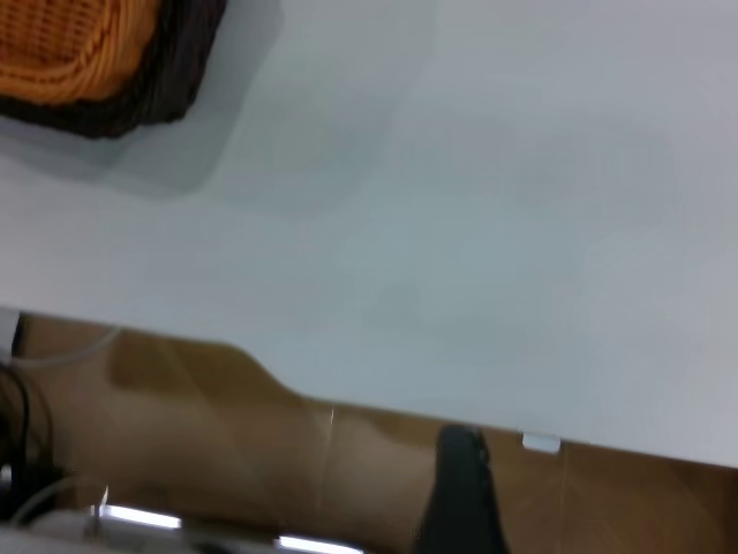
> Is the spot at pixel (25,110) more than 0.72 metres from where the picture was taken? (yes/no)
no
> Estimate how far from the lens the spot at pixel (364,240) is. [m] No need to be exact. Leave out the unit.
0.46
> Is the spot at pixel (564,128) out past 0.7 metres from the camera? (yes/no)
no
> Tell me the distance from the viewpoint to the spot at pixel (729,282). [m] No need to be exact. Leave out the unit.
0.43
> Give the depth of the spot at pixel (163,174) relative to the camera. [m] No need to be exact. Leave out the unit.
0.48
